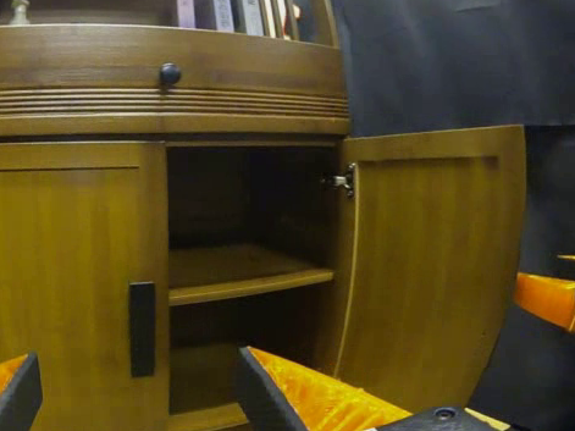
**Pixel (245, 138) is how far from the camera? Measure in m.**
Depth: 0.494 metres.

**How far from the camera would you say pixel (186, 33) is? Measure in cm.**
Around 43.3 centimetres.

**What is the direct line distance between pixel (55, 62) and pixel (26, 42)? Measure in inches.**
Somewhere around 1.9 inches.

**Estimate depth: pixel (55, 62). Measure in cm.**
34.9 centimetres.

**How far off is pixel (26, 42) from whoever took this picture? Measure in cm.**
Estimated at 32.6 centimetres.

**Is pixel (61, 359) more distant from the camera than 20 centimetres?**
yep

